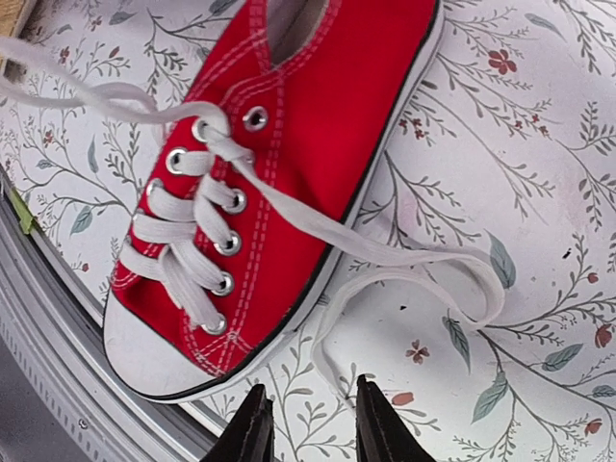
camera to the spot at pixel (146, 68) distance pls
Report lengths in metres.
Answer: 0.176m
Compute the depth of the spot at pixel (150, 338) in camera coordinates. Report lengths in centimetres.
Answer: 12.3cm
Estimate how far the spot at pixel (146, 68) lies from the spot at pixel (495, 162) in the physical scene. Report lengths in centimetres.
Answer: 20.6cm
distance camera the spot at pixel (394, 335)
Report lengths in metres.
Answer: 0.140m
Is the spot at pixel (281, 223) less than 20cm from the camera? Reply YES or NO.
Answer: YES
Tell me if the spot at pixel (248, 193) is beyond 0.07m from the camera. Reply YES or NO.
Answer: YES
